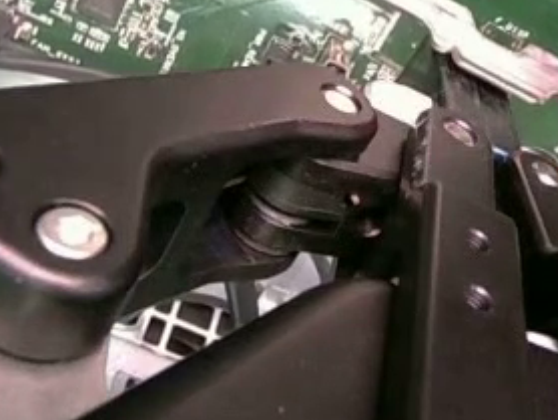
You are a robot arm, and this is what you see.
Estimate the camera's range to point [61, 340].
[A] 5 centimeters
[B] 7 centimeters
B
How far are point [9, 326] and point [81, 240] from each other?
[A] 1 centimeter
[B] 3 centimeters
[C] 2 centimeters
A
What is the depth value of point [79, 256]?
[A] 7 centimeters
[B] 3 centimeters
[C] 2 centimeters
[D] 4 centimeters
A
Give me the range from the camera to point [9, 326].
[A] 19 centimeters
[B] 7 centimeters
[C] 12 centimeters
[D] 32 centimeters
B
